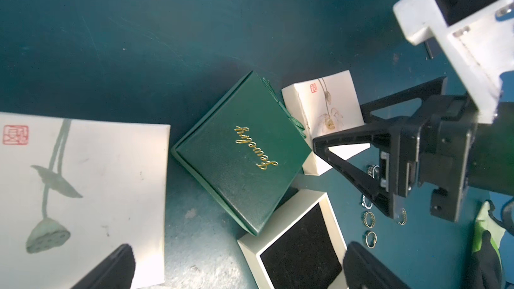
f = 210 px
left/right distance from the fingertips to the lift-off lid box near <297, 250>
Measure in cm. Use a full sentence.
In the left-right direction, the lift-off lid box near <297, 250> is displaced from the claw by 4.9 cm right.
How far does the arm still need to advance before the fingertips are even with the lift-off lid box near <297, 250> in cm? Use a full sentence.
Measured along the approach axis, the fingertips are short of the lift-off lid box near <297, 250> by 5.3 cm.
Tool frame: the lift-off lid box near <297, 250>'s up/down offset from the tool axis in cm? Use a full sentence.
Measured in the wrist cam image, the lift-off lid box near <297, 250>'s vertical distance from the end effector's aim line is 8.5 cm down.
